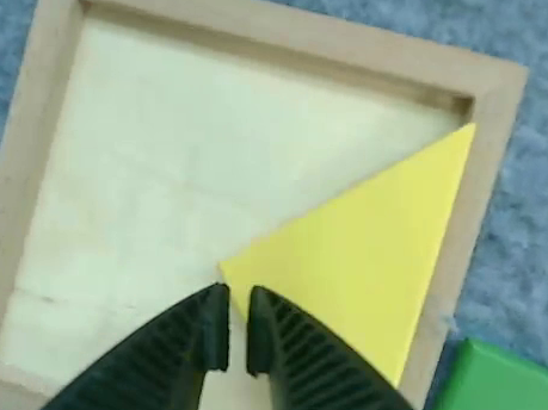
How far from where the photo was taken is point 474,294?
0.134m

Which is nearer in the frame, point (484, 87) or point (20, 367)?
point (484, 87)

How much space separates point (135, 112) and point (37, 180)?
0.032m

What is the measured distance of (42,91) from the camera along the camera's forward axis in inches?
5.38

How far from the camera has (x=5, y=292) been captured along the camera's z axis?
0.469 feet

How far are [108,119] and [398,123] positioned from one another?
0.246ft

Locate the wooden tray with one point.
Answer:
[23, 163]

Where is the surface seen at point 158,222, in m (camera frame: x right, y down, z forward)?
(-0.030, 0.005, 0.141)

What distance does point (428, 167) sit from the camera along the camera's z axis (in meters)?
0.125

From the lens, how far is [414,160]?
12.6cm

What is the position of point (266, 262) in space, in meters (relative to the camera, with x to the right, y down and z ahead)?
(-0.002, 0.014, 0.131)

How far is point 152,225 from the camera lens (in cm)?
14.1

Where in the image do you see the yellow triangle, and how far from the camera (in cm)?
(371, 247), 12.7 cm

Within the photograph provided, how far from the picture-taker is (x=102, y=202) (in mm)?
142

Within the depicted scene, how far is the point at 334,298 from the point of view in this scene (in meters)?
0.128

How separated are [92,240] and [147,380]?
0.060m

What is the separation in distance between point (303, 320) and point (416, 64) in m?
0.064
